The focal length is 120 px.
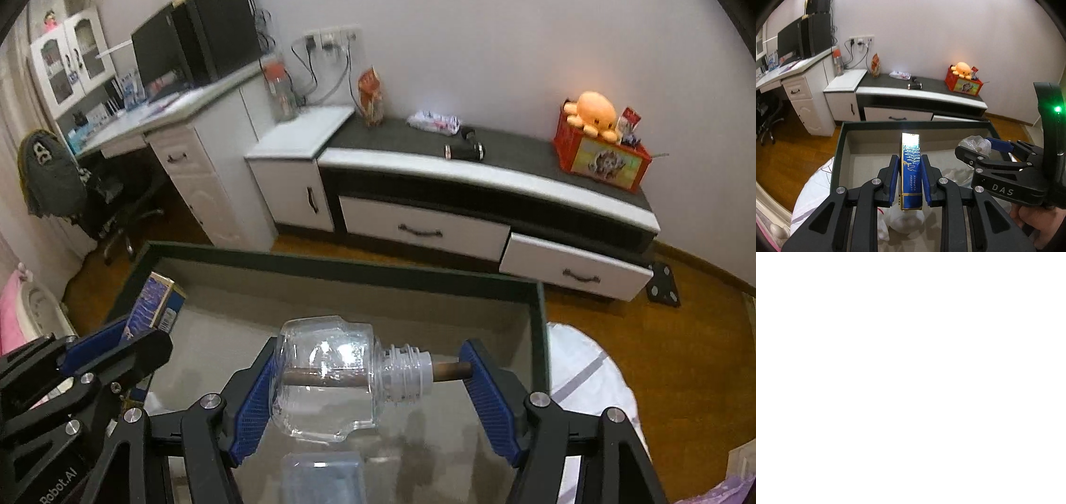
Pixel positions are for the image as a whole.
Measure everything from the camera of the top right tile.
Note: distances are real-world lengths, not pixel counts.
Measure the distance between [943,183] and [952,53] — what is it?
1.207m

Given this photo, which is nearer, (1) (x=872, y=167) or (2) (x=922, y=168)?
(2) (x=922, y=168)

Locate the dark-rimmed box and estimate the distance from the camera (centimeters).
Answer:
(841,141), 14.6 centimeters

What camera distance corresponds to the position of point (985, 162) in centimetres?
10.1

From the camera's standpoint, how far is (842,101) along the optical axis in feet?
2.830

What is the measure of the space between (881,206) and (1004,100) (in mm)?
1968

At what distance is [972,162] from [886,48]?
111.7cm

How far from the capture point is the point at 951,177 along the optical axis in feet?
0.594

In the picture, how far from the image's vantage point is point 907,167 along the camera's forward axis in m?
0.098

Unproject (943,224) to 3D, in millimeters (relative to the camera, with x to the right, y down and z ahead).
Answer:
(18, 49, 44)

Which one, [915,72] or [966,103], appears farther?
[915,72]

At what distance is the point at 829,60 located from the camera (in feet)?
2.422

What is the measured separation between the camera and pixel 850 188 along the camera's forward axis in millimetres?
146

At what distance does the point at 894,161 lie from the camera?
100 mm

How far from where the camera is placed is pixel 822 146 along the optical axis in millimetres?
910

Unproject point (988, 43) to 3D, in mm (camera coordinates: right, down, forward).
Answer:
(821, -861, 771)

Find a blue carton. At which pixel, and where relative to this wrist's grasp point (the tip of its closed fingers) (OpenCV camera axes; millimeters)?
(911, 170), offset (3, 2, -34)

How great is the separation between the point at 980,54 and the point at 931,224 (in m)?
1.378

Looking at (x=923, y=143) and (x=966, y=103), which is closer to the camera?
(x=923, y=143)
